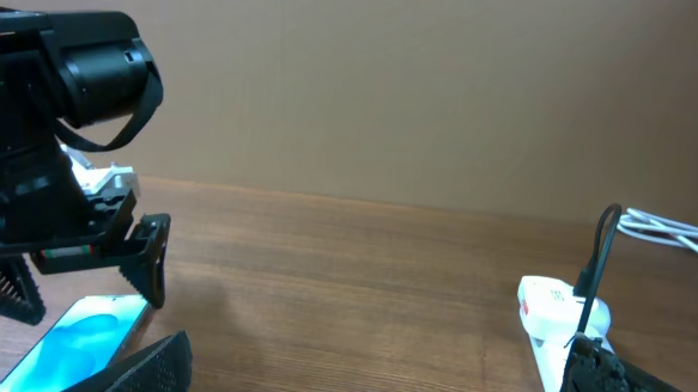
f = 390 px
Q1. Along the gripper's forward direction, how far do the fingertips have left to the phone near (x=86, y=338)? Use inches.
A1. About 6.9 in

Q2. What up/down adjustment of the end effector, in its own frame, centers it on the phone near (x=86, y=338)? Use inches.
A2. 6.2 in down

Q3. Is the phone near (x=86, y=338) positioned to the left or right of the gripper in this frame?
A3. Left

